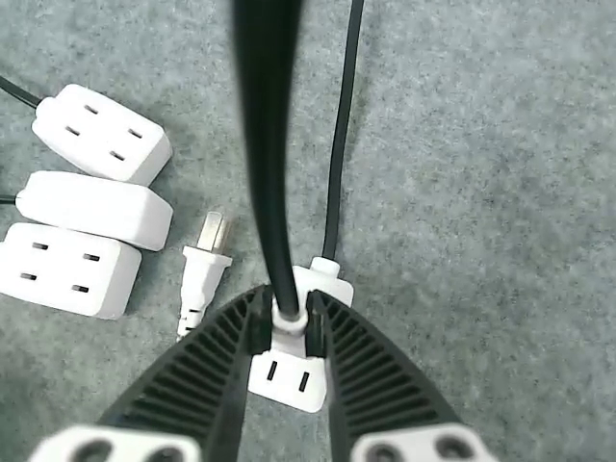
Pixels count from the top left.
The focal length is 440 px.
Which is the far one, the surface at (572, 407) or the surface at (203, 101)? the surface at (203, 101)
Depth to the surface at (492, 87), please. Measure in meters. 0.216 metres
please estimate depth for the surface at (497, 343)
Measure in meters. 0.186 metres
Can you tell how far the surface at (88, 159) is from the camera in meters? 0.182 metres
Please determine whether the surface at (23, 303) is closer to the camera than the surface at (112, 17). yes
